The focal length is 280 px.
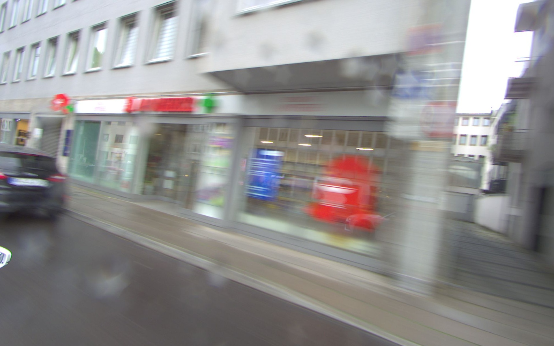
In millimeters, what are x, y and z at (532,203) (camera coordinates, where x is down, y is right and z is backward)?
(823, 9556, -10716)

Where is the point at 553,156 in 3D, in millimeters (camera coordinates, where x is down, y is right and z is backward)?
(-732, 8745, -9031)

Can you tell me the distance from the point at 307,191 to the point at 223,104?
313 centimetres

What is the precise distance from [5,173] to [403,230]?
742 cm

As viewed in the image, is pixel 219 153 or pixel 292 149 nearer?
pixel 219 153

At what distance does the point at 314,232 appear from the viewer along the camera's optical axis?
6.12m

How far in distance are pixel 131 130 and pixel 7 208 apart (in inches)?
201

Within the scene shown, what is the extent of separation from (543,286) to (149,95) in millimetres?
11504

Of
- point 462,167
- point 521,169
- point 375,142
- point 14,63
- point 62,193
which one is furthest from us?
point 462,167

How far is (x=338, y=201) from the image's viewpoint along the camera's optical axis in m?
5.78

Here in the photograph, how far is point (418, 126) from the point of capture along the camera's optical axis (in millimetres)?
4873

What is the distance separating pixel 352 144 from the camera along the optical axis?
32.3 feet

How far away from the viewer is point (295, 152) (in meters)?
13.3

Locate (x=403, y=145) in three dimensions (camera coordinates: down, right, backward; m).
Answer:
(-0.63, 2.29, -5.20)

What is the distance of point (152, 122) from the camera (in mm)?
9125

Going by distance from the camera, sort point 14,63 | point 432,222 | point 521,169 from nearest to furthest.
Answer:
point 432,222, point 521,169, point 14,63

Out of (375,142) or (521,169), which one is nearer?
(375,142)

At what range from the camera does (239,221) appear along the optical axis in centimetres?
717

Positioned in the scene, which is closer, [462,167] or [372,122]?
[372,122]

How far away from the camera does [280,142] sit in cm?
1181

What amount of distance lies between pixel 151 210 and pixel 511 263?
10.5 m

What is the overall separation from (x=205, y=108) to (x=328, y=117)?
353cm

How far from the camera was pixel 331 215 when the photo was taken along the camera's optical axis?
230 inches
